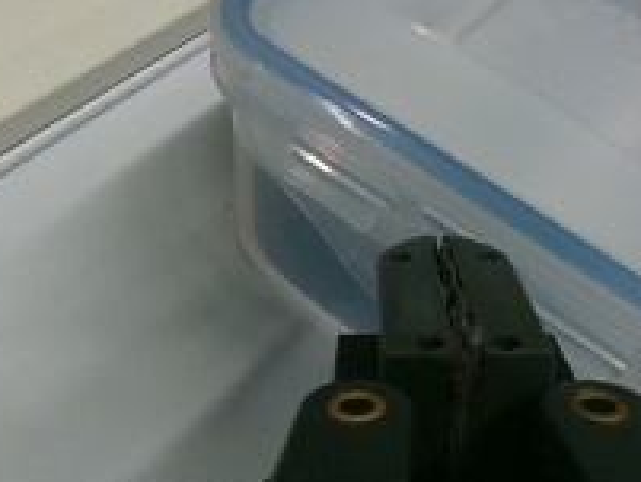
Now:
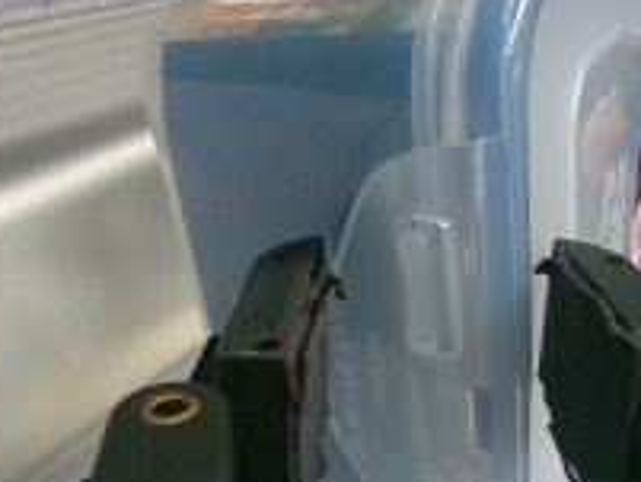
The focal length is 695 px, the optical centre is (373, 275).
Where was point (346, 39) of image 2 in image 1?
out of view
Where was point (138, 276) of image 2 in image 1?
out of view
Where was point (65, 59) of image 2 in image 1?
out of view
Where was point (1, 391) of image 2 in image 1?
out of view
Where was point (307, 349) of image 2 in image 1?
on the gripper
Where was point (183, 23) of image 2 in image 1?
out of view
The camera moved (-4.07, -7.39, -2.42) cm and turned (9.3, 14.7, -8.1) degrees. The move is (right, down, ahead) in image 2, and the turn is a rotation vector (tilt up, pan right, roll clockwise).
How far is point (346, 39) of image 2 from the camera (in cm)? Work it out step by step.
Same point in image 1: out of view, so can't triangulate
Depth ≈ 10.0 cm
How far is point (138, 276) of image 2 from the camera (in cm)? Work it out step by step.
Same point in image 1: out of view, so can't triangulate
Depth ≈ 22.1 cm
